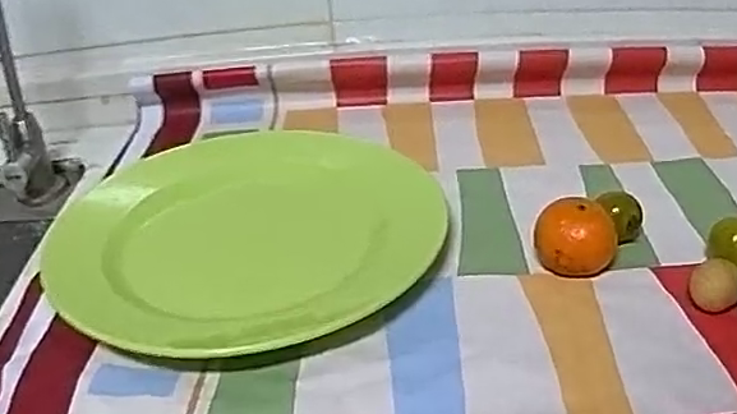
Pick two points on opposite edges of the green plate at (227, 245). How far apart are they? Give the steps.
True size ≈ 21.9 cm
Edge pixels: (41, 274), (448, 212)
Size in pixels = √((448 − 41)² + (274 − 212)²) = 412 px
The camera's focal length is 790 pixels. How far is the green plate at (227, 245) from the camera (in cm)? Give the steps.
Depth = focal length × true size / size in pixels = 790 × 21.9 / 412 = 42.0 cm
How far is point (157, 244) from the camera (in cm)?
41.8
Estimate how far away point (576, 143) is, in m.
0.520
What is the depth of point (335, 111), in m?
0.581
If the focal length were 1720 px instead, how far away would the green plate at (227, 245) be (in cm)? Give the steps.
Depth = focal length × true size / size in pixels = 1720 × 21.9 / 412 = 91.4 cm
